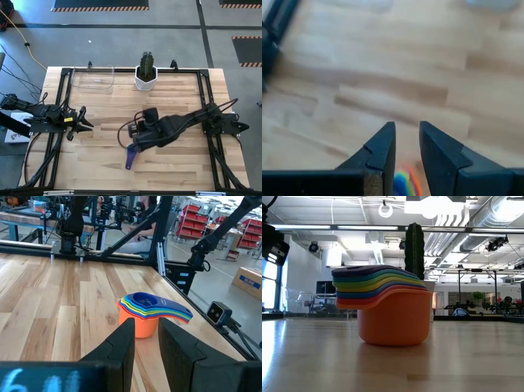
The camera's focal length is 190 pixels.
### With 30 centimetres more along my pointing direction, would I still be short of the cups at 403,184?
A) No
B) Yes
A)

